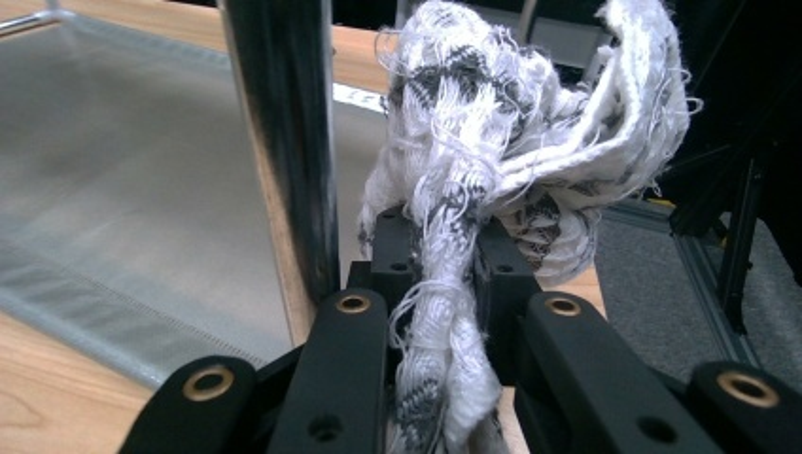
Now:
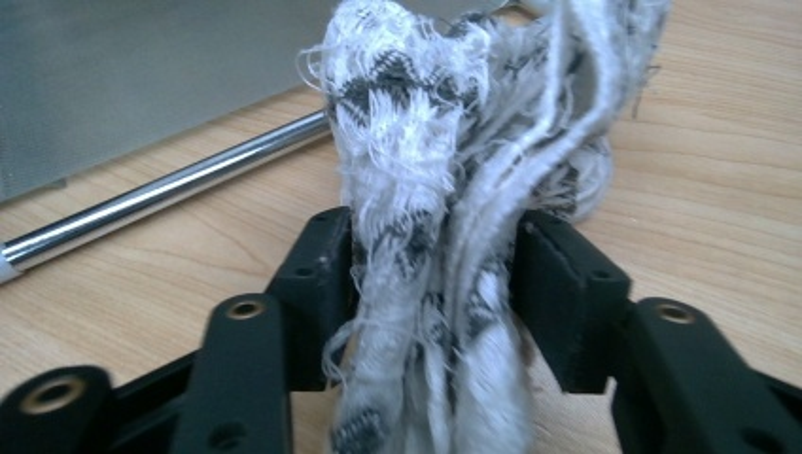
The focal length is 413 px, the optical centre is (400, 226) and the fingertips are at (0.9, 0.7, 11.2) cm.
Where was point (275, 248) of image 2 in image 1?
[51, 400]
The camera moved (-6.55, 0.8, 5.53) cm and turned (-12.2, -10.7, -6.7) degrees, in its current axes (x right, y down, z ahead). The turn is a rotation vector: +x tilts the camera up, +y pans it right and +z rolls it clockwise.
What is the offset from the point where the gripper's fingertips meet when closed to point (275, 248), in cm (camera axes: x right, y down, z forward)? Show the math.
Match in image 1: (51, 400)
Lens distortion: small
With the camera's turn undone = (51, 400) rotated by (12.2, 10.7, 6.7) degrees = (169, 259)
Parallax in x = 169 - 275 = -106 px
Pixels from centre = 169 - 400 = -231 px
Depth = (focal length * move right - pixels from centre * move ahead) / parallax = (413 * (-6.55) - (-231) * 5.53) / (-106) = (-2705.15 - (-1277.43)) / (-106) = -1427.72 / (-106) = 13.5 cm
Right of the camera = (x - centre x) * depth / focal length = (275 - 400) * 13.5 / 413 = -4.1 cm
Down from the camera = (y - centre y) * depth / focal length = (248 - 226) * 13.5 / 413 = 0.7 cm
From the fingertips = (right, down, depth) - fingertips = (-4.1, 0.7, 13.5) - (0.9, 0.7, 11.2) = (-5.0, 0.0, 2.3) cm
Between the fingers? no
